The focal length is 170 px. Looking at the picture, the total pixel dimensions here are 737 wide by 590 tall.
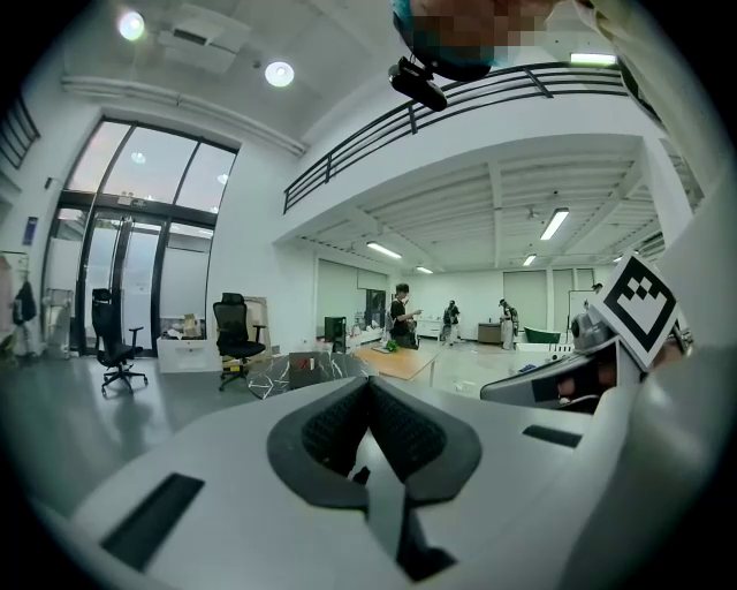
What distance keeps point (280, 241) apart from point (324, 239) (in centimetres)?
109.8

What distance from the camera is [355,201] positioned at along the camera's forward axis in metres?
2.045

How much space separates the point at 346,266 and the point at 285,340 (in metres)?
2.913

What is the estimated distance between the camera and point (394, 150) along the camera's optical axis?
1594 mm

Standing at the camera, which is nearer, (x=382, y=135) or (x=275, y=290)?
(x=382, y=135)

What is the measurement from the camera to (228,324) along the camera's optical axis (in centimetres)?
207.5

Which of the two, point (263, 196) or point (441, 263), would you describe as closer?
point (263, 196)

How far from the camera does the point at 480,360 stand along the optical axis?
394.8 cm

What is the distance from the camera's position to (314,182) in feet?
9.569

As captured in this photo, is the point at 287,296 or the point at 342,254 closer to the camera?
the point at 287,296

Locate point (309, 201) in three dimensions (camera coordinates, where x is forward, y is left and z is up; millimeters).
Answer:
(2582, 976, 1508)

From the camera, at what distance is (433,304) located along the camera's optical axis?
21.451ft

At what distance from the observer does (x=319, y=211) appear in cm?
235.6

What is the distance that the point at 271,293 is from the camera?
3479 mm

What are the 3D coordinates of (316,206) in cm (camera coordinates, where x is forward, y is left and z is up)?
(243.3, 80.1, 131.2)

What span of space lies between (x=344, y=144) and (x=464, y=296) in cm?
597.5

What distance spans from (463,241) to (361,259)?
3.243 meters

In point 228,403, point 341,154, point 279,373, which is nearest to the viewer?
point 279,373

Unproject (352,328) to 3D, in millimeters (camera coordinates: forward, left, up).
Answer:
(5533, 512, -1166)

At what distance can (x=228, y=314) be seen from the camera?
2.088 m

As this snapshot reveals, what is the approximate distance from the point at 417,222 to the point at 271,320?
360.8cm

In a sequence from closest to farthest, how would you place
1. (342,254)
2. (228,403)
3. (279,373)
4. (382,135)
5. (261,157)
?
1. (279,373)
2. (228,403)
3. (382,135)
4. (261,157)
5. (342,254)

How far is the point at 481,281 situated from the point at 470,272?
54.5 centimetres
